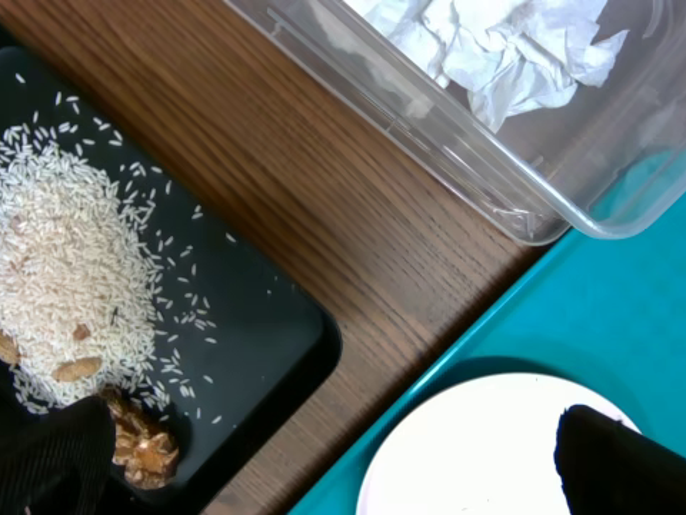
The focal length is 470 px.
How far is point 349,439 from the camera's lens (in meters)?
0.29

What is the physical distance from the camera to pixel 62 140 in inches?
10.43

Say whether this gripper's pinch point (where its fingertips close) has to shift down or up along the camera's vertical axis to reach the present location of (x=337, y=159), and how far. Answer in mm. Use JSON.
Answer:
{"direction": "up", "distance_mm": 92}

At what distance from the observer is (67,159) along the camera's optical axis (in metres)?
0.27

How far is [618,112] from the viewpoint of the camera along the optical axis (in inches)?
10.53

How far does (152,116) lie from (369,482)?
258 millimetres

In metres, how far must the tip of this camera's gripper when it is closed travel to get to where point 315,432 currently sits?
0.21

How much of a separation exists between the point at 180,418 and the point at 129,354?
51 mm

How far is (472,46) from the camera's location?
9.19 inches

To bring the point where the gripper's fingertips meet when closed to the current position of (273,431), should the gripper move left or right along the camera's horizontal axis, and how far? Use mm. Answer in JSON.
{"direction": "left", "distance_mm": 40}

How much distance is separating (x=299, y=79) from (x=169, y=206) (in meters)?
0.11

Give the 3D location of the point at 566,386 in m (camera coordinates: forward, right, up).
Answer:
(0.286, 0.138, -0.080)

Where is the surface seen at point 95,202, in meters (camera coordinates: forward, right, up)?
(0.269, -0.145, 0.032)

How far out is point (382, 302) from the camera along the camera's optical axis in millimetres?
286

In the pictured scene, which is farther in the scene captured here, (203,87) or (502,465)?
(502,465)

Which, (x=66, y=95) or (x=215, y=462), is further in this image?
(x=215, y=462)

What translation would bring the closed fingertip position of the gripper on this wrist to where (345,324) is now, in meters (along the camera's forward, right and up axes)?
(0.192, 0.003, -0.007)

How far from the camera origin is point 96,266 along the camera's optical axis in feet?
0.89

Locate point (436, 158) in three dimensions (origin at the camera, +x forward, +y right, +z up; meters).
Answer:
(0.275, 0.055, 0.059)

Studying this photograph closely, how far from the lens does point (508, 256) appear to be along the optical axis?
0.29 meters

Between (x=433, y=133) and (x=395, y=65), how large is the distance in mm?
96

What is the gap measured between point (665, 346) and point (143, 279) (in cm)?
32.7

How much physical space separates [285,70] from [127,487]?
27.4 centimetres

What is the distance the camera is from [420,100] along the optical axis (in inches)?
9.95
